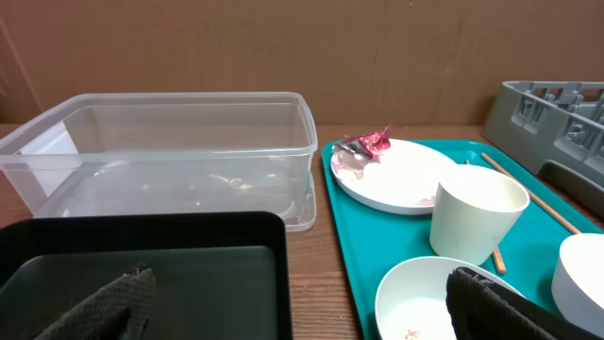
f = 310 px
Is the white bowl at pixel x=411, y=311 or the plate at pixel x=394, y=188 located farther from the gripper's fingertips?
plate

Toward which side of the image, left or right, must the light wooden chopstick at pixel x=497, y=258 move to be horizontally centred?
left

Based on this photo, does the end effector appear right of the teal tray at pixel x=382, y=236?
No.

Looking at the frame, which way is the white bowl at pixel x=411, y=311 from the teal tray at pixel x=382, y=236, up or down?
down

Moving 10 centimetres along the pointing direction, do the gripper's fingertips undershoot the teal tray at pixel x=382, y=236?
Yes.

